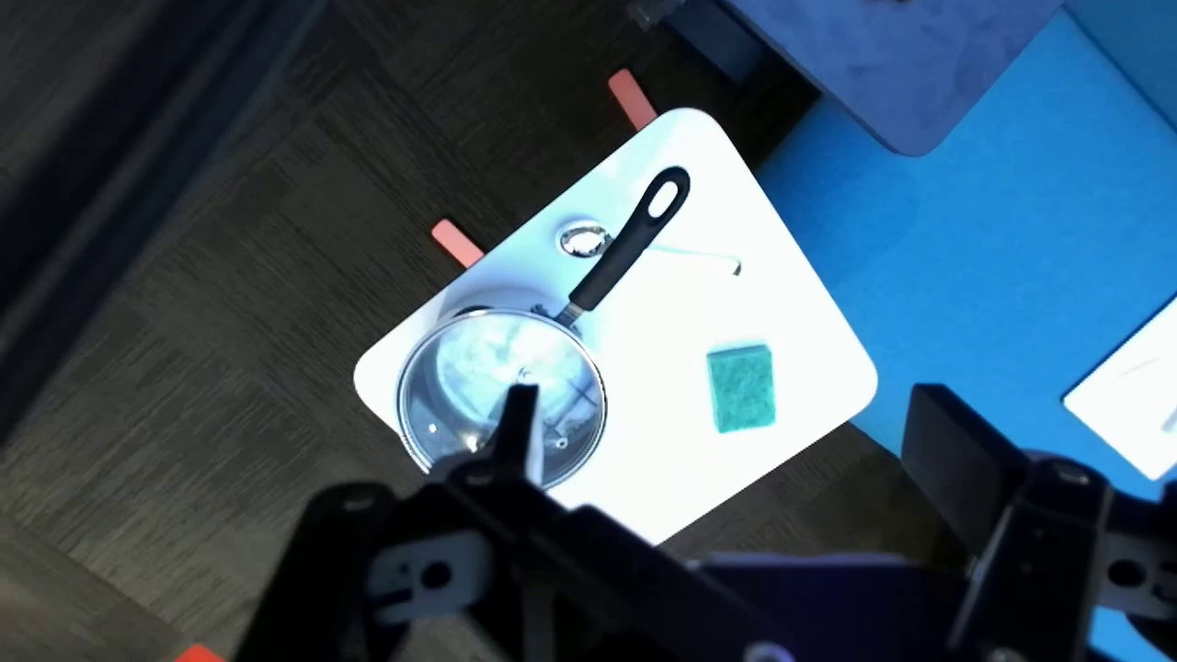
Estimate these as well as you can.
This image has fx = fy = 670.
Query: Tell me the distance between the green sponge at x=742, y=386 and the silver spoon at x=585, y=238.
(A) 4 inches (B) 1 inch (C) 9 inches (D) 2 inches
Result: C
